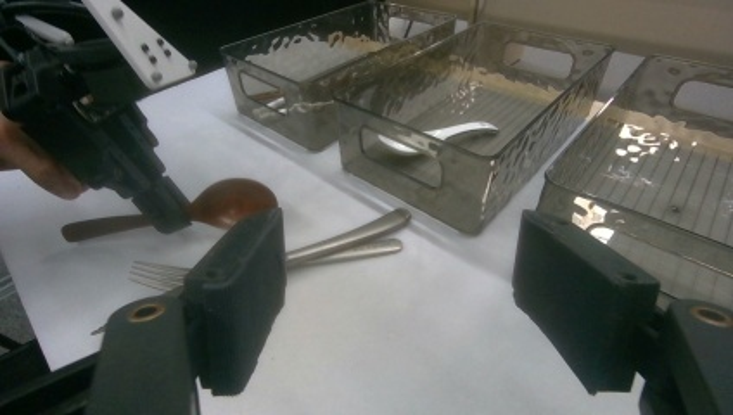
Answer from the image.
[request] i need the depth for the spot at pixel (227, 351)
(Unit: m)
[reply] 0.069 metres
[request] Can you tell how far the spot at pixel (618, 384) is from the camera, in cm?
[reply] 7.4 centimetres
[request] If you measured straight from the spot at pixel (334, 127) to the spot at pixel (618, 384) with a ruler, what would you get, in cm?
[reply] 35.1 centimetres
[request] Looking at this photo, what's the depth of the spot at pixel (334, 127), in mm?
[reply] 393 millimetres
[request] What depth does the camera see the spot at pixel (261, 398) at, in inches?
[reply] 8.4 inches
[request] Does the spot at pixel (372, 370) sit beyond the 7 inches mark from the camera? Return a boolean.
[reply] true
